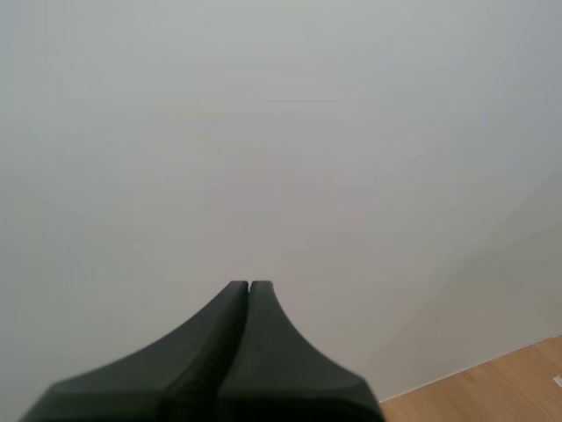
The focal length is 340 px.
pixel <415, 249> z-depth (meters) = 0.39
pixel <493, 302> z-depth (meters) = 0.48
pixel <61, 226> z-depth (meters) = 0.27
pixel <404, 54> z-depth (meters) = 0.28
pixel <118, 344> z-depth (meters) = 0.34
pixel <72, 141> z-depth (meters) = 0.25
